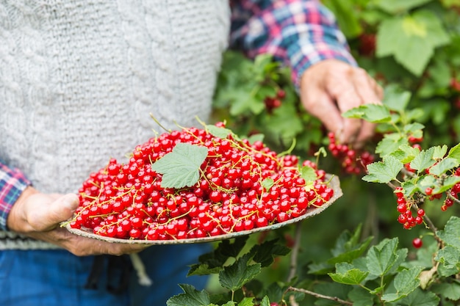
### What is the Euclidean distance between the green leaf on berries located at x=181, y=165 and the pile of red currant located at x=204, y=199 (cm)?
6.4cm

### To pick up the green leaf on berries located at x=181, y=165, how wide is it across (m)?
0.071m

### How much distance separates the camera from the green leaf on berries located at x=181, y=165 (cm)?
100.3cm

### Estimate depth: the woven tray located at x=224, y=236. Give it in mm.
950mm

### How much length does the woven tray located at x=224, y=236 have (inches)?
14.4in

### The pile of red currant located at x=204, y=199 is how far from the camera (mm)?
1035mm

